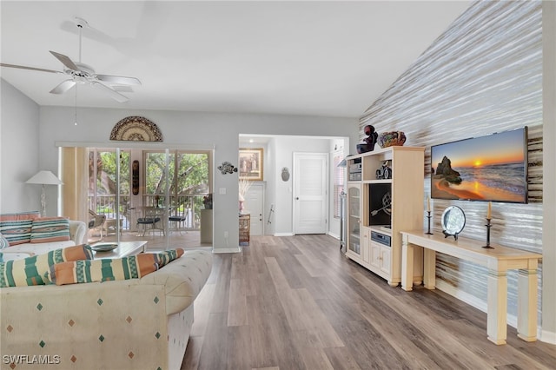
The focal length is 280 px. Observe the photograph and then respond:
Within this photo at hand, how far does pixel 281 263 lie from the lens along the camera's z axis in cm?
457

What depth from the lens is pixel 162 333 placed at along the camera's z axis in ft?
5.14

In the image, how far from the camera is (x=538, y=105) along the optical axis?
2.40 m

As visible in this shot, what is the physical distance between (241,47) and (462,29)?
2.51 m

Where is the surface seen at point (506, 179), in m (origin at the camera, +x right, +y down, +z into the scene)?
(2.10, -0.05, 2.62)

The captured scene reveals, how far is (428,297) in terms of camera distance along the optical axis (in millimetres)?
3230

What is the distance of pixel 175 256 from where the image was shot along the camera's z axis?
1.94 m

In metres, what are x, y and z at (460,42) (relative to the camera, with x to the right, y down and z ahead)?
(2.05, -1.59, 3.19)

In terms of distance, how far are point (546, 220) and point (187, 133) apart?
5.09 m

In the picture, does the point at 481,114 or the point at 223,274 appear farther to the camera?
the point at 223,274

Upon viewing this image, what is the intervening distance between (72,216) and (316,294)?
4535mm

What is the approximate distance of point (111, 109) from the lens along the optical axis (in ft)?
16.9

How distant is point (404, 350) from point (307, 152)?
5.51 m

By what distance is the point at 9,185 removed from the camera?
170 inches

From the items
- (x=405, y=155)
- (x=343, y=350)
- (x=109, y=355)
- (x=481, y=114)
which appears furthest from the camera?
(x=405, y=155)

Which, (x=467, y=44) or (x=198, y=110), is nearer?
(x=467, y=44)

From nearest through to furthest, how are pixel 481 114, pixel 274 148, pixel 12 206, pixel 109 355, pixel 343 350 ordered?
pixel 109 355, pixel 343 350, pixel 481 114, pixel 12 206, pixel 274 148

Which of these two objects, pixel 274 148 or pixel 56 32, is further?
pixel 274 148

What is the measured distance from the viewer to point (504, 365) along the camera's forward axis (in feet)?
6.57

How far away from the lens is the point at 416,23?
3.21m

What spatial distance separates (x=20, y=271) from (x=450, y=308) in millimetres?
3551

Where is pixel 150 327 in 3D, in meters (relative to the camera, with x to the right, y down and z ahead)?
(-0.69, 0.77, 1.55)

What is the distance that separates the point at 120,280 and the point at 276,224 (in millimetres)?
5657
